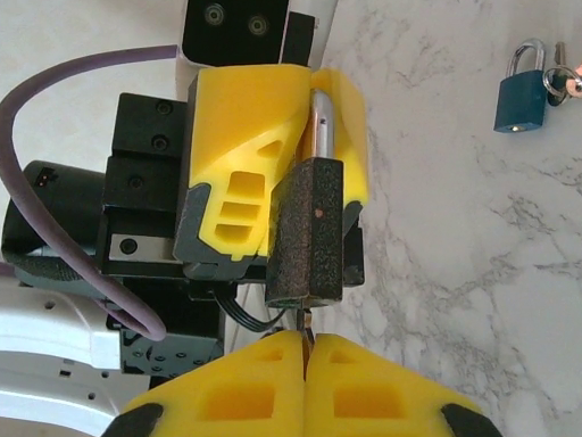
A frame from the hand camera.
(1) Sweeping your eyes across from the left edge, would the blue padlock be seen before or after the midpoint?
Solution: After.
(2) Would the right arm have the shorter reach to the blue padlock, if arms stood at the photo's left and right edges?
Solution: Yes.
